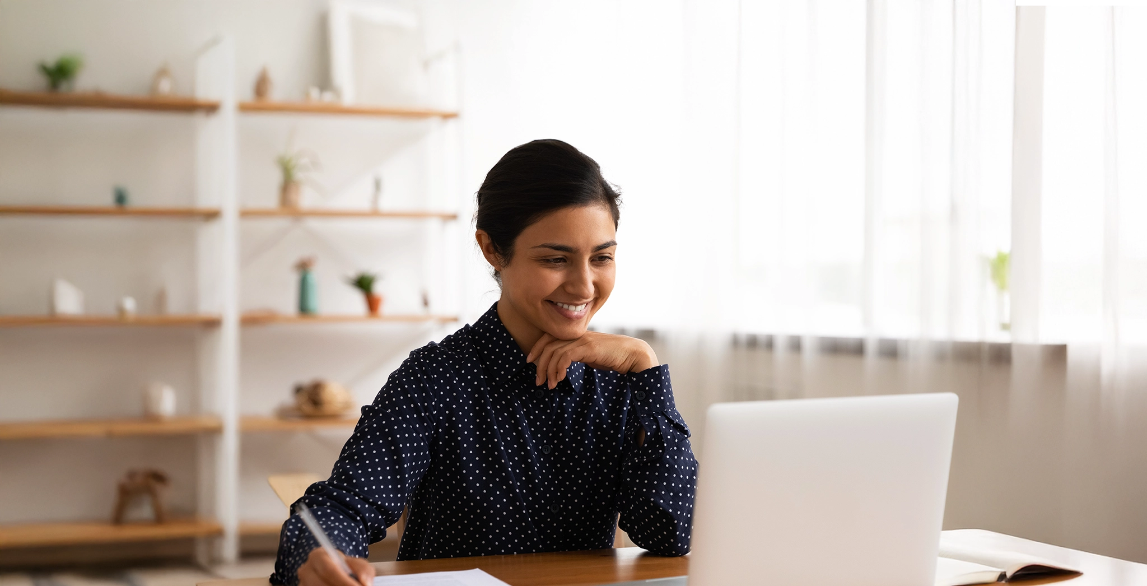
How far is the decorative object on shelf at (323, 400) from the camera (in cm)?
406.6
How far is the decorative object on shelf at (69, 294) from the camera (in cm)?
387.3
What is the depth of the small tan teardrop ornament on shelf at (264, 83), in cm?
410.2
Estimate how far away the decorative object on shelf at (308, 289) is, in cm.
412.5
